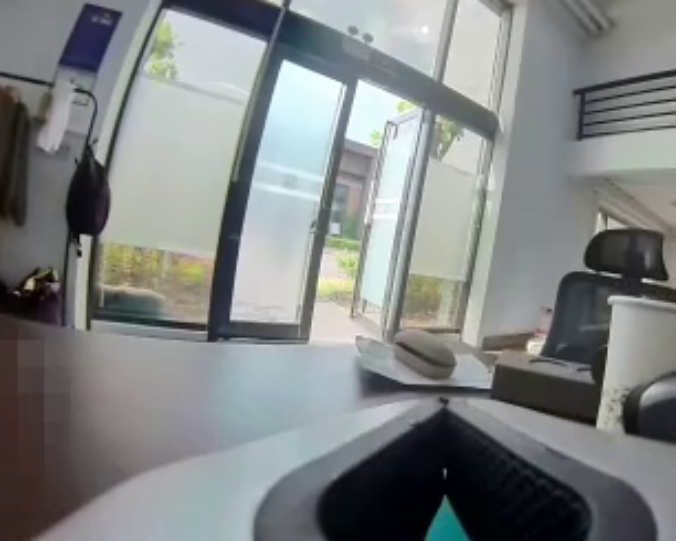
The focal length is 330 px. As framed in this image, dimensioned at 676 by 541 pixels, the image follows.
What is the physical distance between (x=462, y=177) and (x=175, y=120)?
2768 millimetres

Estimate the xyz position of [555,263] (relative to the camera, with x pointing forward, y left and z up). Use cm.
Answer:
(364.0, -274.2, 3.1)

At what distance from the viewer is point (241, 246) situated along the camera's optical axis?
273.2 centimetres

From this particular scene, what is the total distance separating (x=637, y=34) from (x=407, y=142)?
3.471 meters

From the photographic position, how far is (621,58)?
2680 millimetres

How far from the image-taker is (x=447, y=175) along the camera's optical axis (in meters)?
3.258

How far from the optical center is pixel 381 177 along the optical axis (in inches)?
135.82

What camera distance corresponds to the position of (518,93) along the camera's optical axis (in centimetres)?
303.9

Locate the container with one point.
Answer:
(650,354)

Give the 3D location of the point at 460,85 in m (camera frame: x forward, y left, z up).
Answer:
(3.144, -1.269, 2.063)

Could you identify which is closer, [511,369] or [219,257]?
[511,369]

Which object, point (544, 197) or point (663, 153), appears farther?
point (544, 197)

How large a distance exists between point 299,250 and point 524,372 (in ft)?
8.194

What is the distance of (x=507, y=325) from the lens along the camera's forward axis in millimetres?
3510

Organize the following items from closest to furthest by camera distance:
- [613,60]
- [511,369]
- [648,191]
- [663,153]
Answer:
1. [511,369]
2. [663,153]
3. [613,60]
4. [648,191]

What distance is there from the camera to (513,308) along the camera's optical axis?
3.506 m

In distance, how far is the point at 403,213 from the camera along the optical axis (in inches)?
124.29

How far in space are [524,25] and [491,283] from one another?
3.199m
